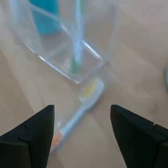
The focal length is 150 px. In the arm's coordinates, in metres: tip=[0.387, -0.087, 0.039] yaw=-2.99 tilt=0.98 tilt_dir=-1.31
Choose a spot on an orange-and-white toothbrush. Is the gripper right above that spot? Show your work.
Orange-and-white toothbrush: pixel (76, 114)
Spot straight below the gripper: (85, 128)
Offset right in the image: about -0.008 m
Offset up in the image: about 0.013 m
Image right, in the arm's axes = (cos(yaw), sin(yaw)) = (cos(-2.99), sin(-2.99)) = (-0.989, -0.151)
Image up, in the arm's axes = (-sin(yaw), cos(yaw)) = (0.151, -0.989)
Move = offset right * image right + offset up * image up = -0.008 * (-0.989, -0.151) + 0.013 * (0.151, -0.989) = (0.010, -0.012) m
Goal = tip + move = (0.387, -0.087) + (0.010, -0.012) = (0.397, -0.099) m
Length of the move = sqrt(0.010^2 + (-0.012)^2) = 0.016 m
Lined up (within 0.02 m)? 0.016 < 0.02, so yes
